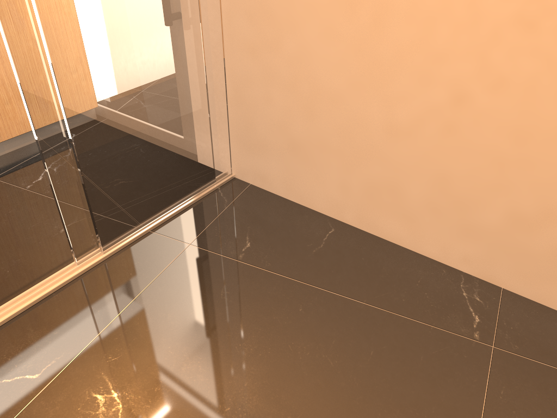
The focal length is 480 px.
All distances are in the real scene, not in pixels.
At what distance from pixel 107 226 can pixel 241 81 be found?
93 centimetres

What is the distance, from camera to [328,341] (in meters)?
1.78

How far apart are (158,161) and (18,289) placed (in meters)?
0.79

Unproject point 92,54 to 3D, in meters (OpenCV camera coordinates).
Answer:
(-0.68, -0.57, 1.77)

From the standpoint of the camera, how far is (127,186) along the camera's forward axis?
2.13 meters

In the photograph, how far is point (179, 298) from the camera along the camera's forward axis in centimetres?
196

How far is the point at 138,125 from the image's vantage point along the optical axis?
6.77 feet

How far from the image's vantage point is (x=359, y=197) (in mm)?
2247

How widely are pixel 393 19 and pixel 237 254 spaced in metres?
1.16

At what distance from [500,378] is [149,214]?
162 cm

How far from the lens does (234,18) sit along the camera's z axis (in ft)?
7.24

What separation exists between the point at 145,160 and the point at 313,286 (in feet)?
3.04

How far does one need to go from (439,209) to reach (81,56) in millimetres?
1515

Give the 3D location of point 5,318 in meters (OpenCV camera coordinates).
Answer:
(-1.05, 0.42, 1.85)

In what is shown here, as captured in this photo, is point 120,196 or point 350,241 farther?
point 350,241

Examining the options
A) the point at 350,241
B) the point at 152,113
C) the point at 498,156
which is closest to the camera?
the point at 498,156

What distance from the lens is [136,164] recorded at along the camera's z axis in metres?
2.13

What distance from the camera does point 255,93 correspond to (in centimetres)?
234

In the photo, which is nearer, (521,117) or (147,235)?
(521,117)

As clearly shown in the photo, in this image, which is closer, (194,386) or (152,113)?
(194,386)

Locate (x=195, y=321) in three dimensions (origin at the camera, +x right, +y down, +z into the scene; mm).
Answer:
(-322, 433, 1860)

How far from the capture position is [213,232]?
91.1 inches

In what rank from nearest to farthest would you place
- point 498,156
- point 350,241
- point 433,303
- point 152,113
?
1. point 498,156
2. point 433,303
3. point 152,113
4. point 350,241
